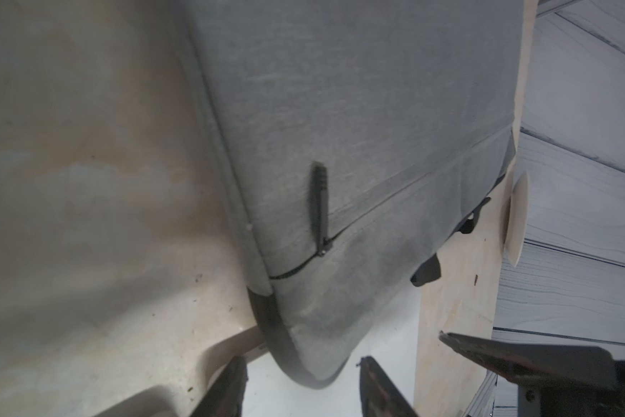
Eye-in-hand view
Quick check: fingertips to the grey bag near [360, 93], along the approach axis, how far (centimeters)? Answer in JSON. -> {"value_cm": 5}
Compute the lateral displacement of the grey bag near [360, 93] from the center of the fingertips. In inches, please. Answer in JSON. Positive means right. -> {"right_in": 1}
